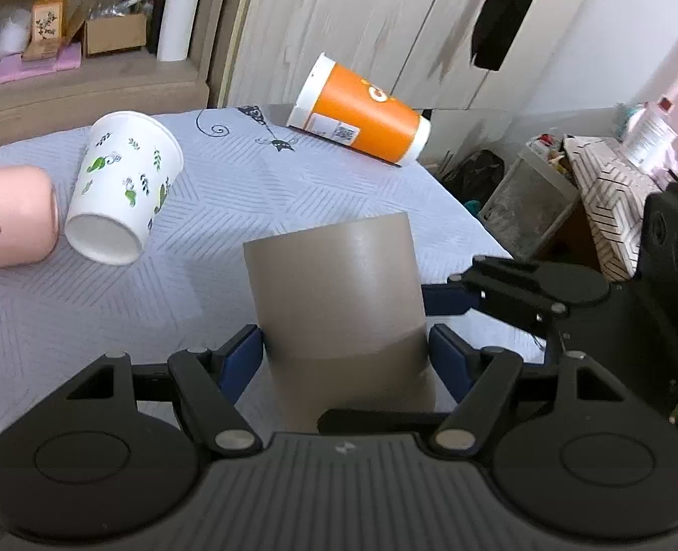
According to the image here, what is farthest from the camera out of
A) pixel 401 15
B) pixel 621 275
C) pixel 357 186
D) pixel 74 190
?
pixel 401 15

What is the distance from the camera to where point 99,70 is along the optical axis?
46.9 cm

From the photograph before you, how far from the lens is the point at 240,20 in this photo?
46.5 centimetres

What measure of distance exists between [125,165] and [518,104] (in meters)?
1.41

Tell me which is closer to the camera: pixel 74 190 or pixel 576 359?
pixel 576 359

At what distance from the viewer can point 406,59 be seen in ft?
2.31

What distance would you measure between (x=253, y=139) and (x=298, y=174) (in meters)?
0.06

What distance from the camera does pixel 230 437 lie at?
0.06m

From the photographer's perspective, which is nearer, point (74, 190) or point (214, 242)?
point (74, 190)

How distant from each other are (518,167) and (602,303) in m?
0.95

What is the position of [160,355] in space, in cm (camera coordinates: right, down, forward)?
(-9.9, 4.6, 18.9)

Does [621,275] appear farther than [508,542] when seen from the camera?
Yes

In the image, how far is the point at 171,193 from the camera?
261 millimetres

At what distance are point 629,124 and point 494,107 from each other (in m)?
0.48

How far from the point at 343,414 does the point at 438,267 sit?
0.22 meters

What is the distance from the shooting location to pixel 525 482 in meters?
0.05

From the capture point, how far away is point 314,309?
12.5cm

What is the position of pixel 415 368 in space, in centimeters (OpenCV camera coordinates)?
(2.8, 3.5, 13.5)

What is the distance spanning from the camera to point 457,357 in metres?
0.12

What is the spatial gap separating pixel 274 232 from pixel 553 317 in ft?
0.65

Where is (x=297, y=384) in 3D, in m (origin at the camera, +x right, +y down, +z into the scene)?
(-0.015, 0.040, 0.133)

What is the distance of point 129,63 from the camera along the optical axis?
1.663 feet

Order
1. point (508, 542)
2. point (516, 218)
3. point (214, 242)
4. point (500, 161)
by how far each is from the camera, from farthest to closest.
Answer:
1. point (500, 161)
2. point (516, 218)
3. point (214, 242)
4. point (508, 542)
